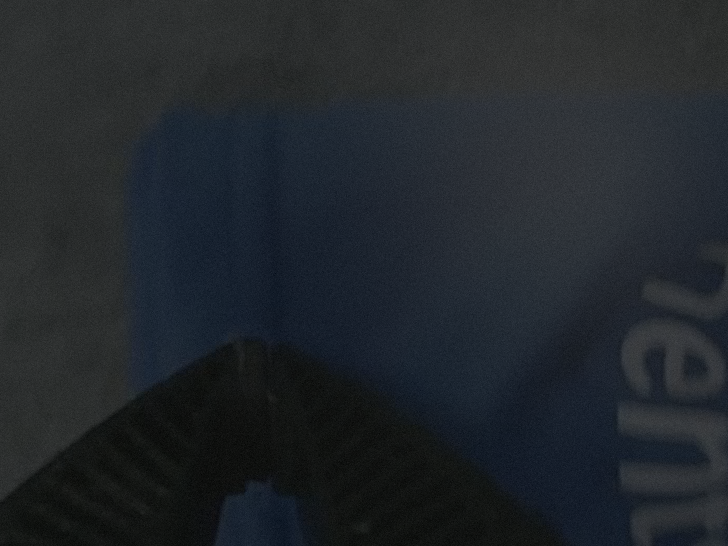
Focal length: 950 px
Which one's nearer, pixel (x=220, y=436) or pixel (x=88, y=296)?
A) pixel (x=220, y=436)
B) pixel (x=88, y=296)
A
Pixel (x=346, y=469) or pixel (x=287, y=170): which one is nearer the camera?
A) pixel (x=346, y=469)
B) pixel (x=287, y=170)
A
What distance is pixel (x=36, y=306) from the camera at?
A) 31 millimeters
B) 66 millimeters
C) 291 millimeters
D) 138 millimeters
D
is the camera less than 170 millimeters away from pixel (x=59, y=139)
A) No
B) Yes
B
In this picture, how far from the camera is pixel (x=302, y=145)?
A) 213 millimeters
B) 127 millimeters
B
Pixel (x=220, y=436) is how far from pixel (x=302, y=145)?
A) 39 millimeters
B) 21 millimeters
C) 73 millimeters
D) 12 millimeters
A
